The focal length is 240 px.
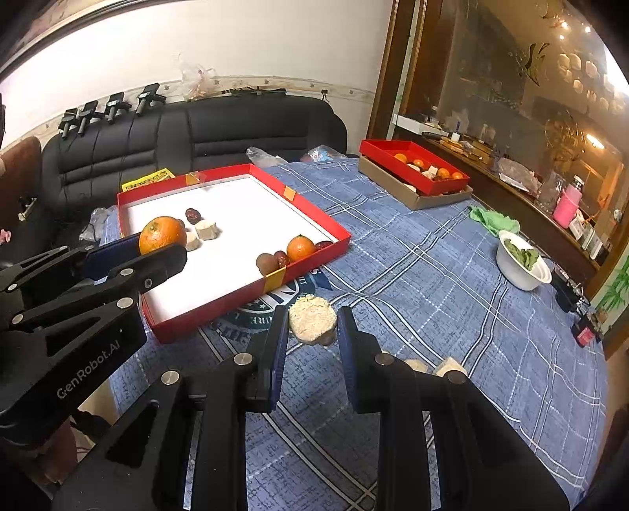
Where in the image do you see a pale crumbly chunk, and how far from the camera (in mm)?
(313, 320), 113 mm

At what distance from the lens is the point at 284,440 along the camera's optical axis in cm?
14.4

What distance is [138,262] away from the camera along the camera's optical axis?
10.0 cm

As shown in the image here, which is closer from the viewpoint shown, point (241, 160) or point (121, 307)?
point (121, 307)

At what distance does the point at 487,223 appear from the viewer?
19.14 inches

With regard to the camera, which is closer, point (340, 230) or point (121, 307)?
point (121, 307)

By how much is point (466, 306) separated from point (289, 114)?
4.144ft

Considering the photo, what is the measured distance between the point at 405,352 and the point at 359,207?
290 mm

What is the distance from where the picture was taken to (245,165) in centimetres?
43.0

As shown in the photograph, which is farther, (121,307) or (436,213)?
(436,213)

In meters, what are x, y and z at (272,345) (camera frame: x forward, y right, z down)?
(0.086, -0.014, 0.033)

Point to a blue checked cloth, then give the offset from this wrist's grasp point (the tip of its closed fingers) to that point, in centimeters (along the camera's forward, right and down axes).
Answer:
(433, 275), offset (19.1, 17.6, -0.8)

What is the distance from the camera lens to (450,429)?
4.6 centimetres

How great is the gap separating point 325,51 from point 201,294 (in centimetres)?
162.1

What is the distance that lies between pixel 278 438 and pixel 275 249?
0.22m

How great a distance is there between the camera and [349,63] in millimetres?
1226

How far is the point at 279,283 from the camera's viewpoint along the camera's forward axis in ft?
0.85

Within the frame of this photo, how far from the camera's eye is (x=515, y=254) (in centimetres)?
33.3

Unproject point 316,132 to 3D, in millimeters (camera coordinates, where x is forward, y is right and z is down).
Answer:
(1253, 30, -709)
